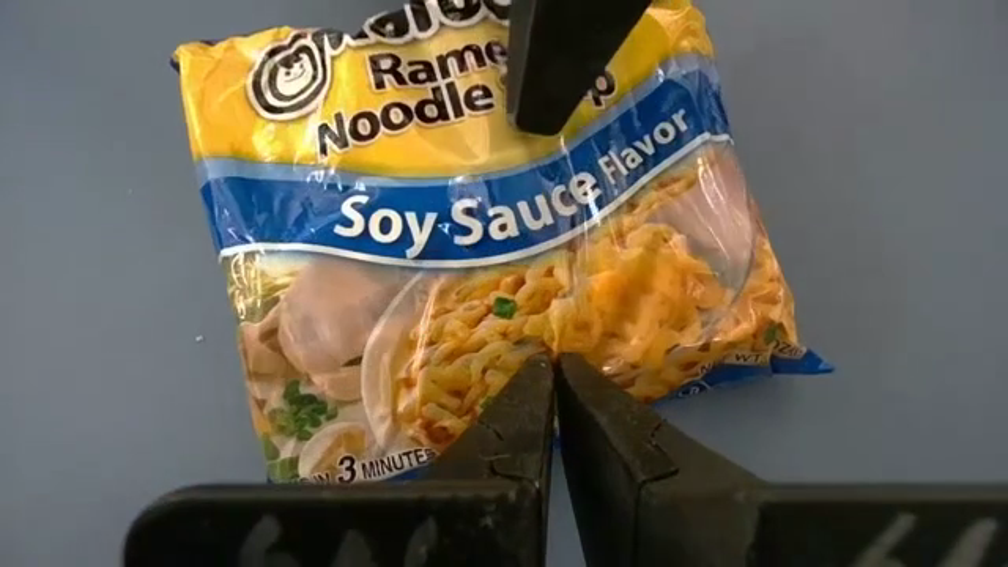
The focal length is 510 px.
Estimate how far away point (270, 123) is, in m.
0.107
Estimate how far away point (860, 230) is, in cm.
13.6
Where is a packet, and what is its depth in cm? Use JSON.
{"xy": [446, 244], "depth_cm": 10.8}
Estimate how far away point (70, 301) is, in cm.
13.6
